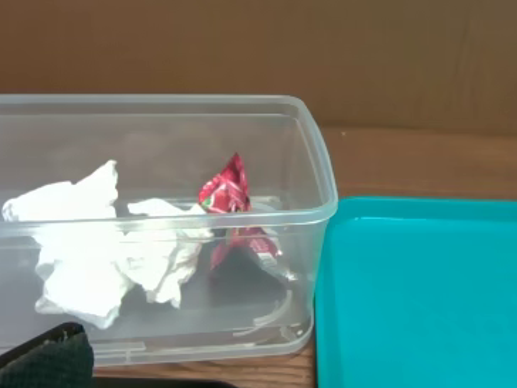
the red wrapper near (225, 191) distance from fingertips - 31.1 cm
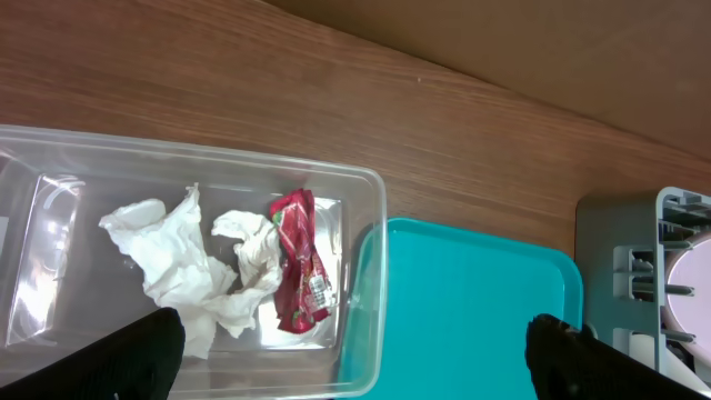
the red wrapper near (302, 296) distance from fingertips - 25.9 cm
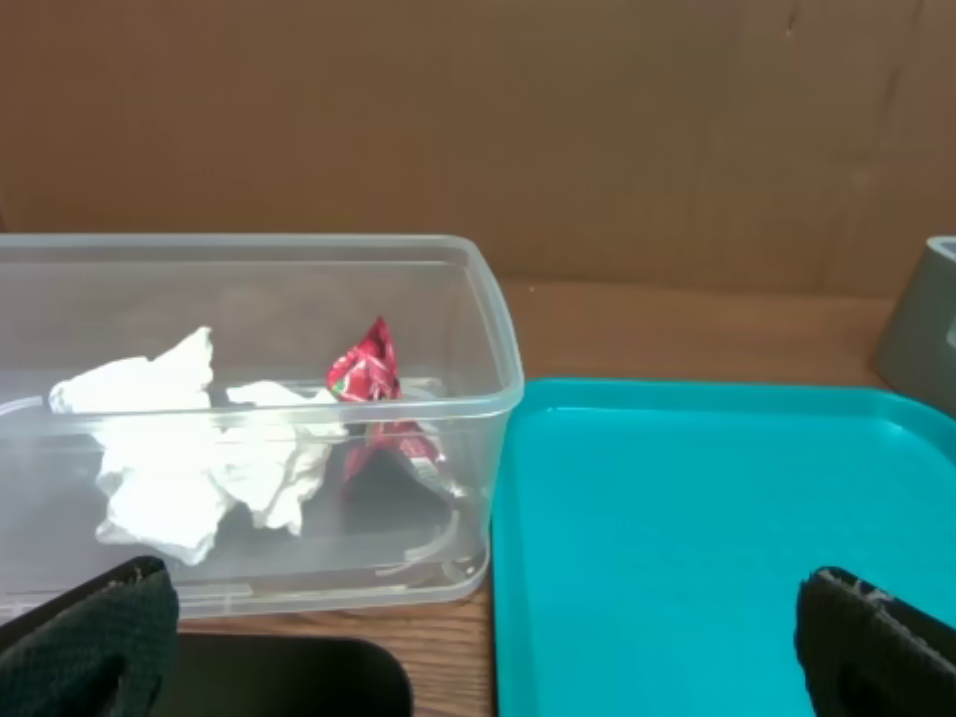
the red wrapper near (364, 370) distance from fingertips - 31.1 cm
